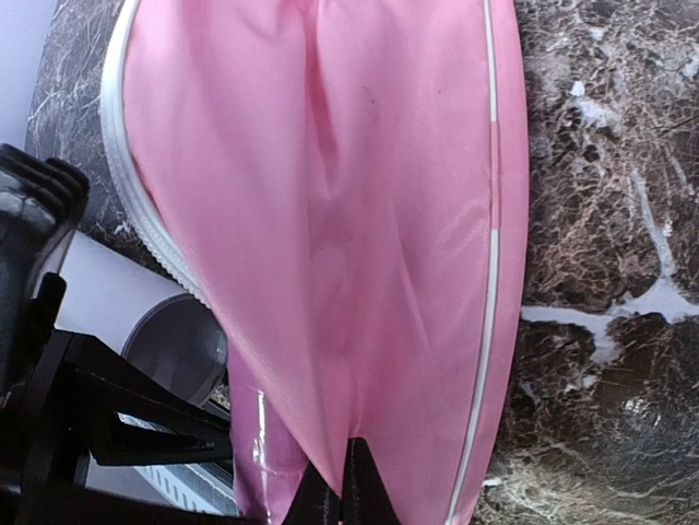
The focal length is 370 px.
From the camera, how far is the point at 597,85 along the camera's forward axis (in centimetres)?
9.6

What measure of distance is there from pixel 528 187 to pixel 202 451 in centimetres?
15.4

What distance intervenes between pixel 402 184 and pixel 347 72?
36 mm

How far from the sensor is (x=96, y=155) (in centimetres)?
25.7

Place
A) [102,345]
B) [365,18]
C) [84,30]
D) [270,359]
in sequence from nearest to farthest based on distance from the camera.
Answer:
[270,359], [365,18], [102,345], [84,30]

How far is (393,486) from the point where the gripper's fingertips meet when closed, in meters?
0.029

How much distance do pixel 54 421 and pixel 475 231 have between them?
147 millimetres

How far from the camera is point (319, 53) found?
96 mm

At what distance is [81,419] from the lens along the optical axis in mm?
113

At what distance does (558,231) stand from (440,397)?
6.6 cm

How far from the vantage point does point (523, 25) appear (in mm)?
105

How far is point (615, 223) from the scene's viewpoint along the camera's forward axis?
9.8cm

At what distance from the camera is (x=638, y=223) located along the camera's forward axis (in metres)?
0.094

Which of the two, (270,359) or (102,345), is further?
(102,345)

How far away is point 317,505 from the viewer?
0.063 meters

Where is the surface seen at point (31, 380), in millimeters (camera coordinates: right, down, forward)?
(-102, 39, 91)

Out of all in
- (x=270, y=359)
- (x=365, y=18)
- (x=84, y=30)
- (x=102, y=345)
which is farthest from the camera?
(x=84, y=30)

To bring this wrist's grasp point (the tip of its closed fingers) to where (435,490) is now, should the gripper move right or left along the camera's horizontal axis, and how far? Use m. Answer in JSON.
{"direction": "right", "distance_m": 0.033}

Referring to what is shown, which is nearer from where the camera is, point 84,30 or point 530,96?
point 530,96

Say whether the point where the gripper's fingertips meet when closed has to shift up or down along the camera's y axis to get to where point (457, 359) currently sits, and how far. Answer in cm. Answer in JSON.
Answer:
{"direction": "up", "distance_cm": 2.4}

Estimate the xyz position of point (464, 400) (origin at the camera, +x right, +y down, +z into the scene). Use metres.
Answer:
(0.039, 0.042, 0.106)

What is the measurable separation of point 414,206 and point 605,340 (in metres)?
0.080

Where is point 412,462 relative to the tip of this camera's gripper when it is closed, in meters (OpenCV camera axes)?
(0.023, 0.011, 0.013)

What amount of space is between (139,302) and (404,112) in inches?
4.88

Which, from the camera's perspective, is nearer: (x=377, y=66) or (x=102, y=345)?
(x=377, y=66)

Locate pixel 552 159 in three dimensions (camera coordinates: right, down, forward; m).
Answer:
(0.071, -0.034, 0.107)

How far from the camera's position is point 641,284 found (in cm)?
9.5
